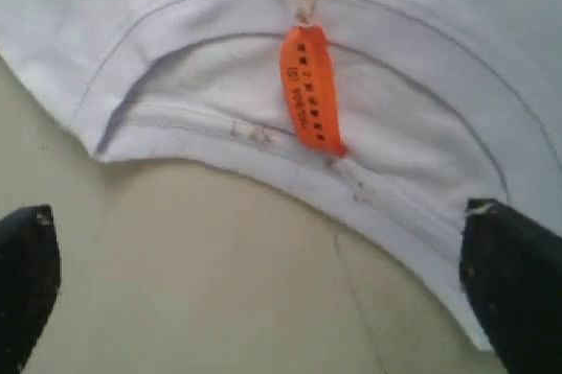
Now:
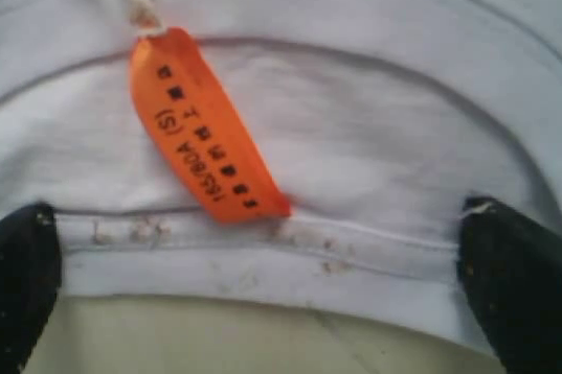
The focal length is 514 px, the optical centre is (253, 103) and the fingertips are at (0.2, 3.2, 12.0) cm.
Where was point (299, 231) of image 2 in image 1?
[345, 169]
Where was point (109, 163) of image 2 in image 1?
[257, 90]
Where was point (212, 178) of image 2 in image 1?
[305, 114]
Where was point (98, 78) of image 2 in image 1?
[271, 44]
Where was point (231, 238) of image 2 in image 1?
[305, 158]
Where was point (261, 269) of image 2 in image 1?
[317, 184]
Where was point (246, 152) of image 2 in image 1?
[329, 108]
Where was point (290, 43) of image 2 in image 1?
[381, 62]
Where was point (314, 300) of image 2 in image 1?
[341, 215]
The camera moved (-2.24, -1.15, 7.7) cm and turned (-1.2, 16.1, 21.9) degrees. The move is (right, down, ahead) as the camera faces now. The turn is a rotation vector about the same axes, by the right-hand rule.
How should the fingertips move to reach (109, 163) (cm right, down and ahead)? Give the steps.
Same point in image 1: (257, 90)
Lens distortion: small
Corrected for the turn = (257, 90) rotated by (1.2, -16.1, -21.9) degrees = (105, 106)
Disparity in y = 106 − 163 = -57 px
Pixels from centre = 106 − 103 = 3 px
Depth = (focal length × move down − pixels from centre × move ahead) / disparity = (514 × (-1.15) − 3 × 7.7) / (-57) = (-591.1 − 23.1) / (-57) = -614.2 / (-57) = 10.8 cm
Right of the camera = (x − centre x) × depth / focal length = (109 − 253) × 10.8 / 514 = -3.0 cm
Down from the camera = (y − centre y) × depth / focal length = (163 − 103) × 10.8 / 514 = 1.3 cm
Offset = (right, down, depth) − fingertips = (-3.0, 1.3, 10.8) − (0.2, 3.2, 12.0) = (-3.2, -1.9, -1.2) cm
If I closed now, would that point be between the fingertips? no
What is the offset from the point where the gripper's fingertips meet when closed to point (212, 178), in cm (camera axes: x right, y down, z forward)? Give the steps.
Same point in image 1: (305, 114)
Lens distortion: small
Corrected for the turn = (305, 114) rotated by (1.2, -16.1, -21.9) degrees = (161, 111)
Disparity in y = 111 − 178 = -67 px
Pixels from centre = 111 − 103 = 8 px
Depth = (focal length × move down − pixels from centre × move ahead) / disparity = (514 × (-1.15) − 8 × 7.7) / (-67) = (-591.1 − 61.6) / (-67) = -652.7 / (-67) = 9.7 cm
Right of the camera = (x − centre x) × depth / focal length = (212 − 253) × 9.7 / 514 = -0.8 cm
Down from the camera = (y − centre y) × depth / focal length = (178 − 103) × 9.7 / 514 = 1.4 cm
Offset = (right, down, depth) − fingertips = (-0.8, 1.4, 9.7) − (0.2, 3.2, 12.0) = (-1.0, -1.8, -2.3) cm
If I closed now, would that point be between the fingertips? no
